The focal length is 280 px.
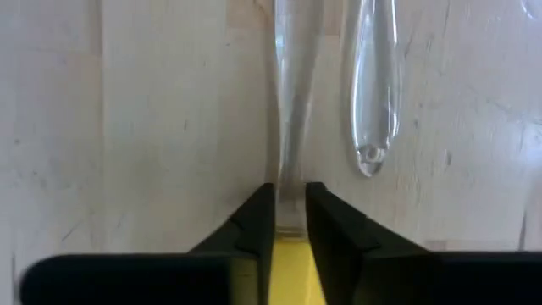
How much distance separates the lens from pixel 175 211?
0.094m

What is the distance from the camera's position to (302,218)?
9.6cm

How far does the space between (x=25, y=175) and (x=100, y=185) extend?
0.078 ft

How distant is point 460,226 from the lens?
102 mm

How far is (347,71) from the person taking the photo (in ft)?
0.292

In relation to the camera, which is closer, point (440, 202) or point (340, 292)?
point (340, 292)

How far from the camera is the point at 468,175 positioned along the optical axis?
98 mm

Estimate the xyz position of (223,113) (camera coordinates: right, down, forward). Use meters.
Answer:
(-0.015, -0.012, 0.089)

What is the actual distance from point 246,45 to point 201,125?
2.9cm

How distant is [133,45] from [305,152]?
6.4 cm

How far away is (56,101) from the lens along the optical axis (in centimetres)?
8.7

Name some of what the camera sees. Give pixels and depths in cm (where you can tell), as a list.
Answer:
- clear stem (288, 161)
- yellow handle (288, 253): 9.6 cm

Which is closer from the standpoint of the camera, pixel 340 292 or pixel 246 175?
pixel 340 292

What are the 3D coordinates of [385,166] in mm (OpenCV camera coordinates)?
(40, 5, 95)

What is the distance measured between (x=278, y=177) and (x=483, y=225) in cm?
8.0

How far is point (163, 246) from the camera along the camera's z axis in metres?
0.097

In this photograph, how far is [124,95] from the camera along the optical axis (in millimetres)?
88
